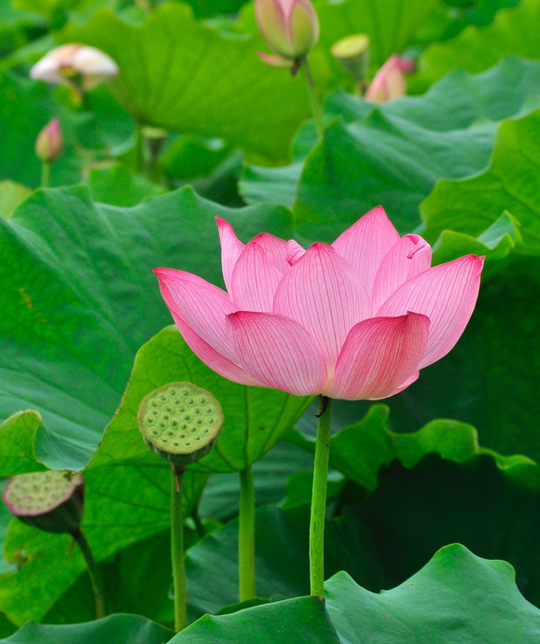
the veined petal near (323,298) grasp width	6.4 centimeters
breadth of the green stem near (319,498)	0.9 centimeters
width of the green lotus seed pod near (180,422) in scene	6.5 centimeters
